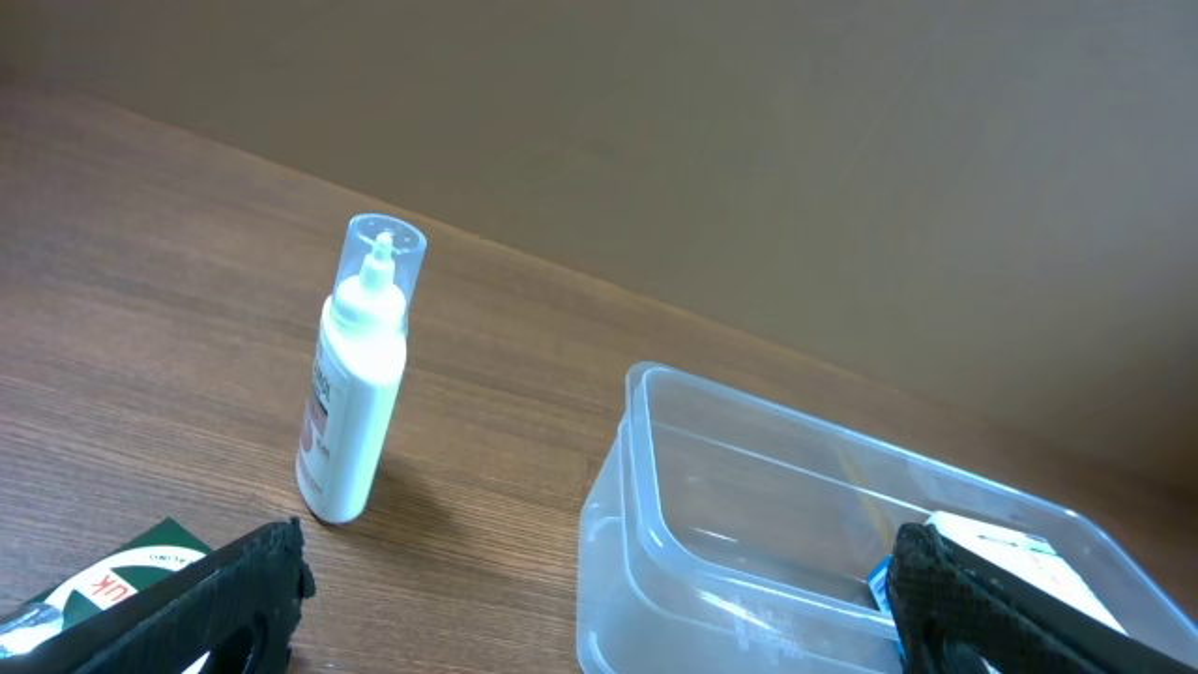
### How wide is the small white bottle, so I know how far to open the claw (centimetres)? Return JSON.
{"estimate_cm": 3}

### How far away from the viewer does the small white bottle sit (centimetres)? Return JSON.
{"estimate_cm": 24}

